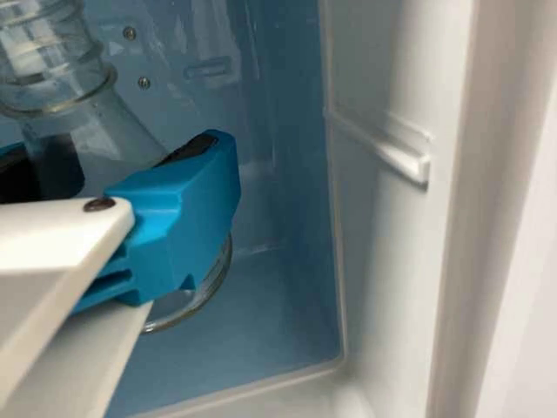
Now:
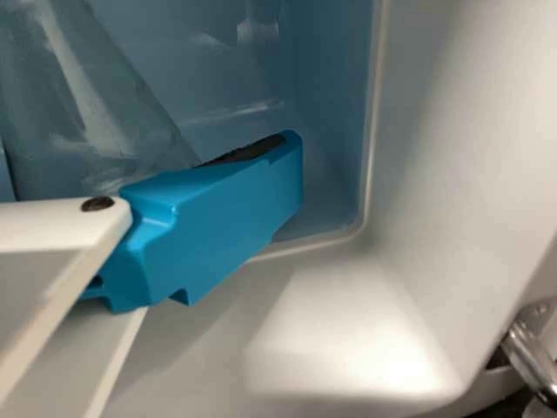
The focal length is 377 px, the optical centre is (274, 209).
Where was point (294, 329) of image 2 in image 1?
out of view
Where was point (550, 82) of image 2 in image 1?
[405, 325]
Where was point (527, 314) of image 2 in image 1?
out of view
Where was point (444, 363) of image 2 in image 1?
out of view
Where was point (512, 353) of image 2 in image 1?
out of view
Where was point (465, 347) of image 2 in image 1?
out of view
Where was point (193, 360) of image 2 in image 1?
out of view
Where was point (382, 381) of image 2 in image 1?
out of view
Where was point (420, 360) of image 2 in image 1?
out of view
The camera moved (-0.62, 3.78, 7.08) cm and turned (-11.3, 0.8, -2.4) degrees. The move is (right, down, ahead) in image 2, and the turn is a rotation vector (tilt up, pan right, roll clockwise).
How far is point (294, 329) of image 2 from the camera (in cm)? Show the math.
In image 1: out of view, so can't triangulate
Depth: about 14.2 cm
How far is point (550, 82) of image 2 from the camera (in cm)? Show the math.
In image 1: (405, 325)
Lens distortion: small
With the camera's turn undone = (405, 325) rotated by (11.3, -0.8, 2.4) degrees = (391, 252)
Shift in y = 252 - 82 = 170 px
Pixels from centre = 252 - 209 = 43 px
Depth = (focal length * move down - pixels from centre * move ahead) / shift = (377 * 3.78 - 43 * 7.08) / 170 = (1425.06 - 304.44) / 170 = 1120.62 / 170 = 6.6 cm
